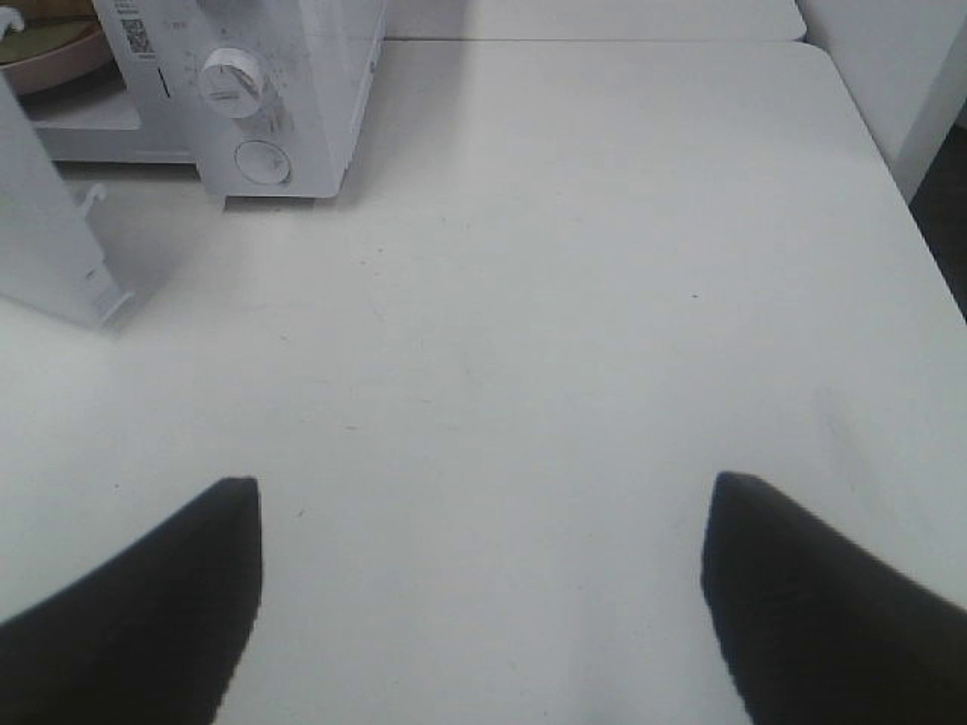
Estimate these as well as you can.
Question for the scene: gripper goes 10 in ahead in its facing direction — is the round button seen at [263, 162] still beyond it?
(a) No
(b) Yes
b
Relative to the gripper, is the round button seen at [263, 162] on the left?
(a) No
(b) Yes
b
